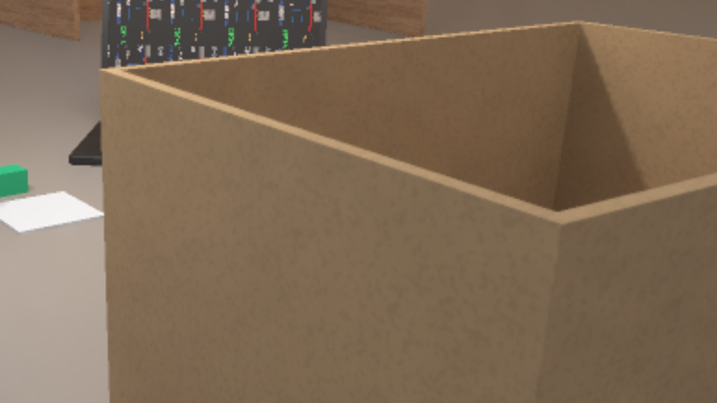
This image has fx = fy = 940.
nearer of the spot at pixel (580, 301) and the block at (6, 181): The spot at pixel (580, 301)
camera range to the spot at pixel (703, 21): 267.3 centimeters
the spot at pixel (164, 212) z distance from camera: 47.0 centimeters
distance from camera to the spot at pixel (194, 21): 129.5 centimeters
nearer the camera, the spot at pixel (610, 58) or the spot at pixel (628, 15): The spot at pixel (610, 58)
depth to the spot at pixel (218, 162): 42.4 centimeters
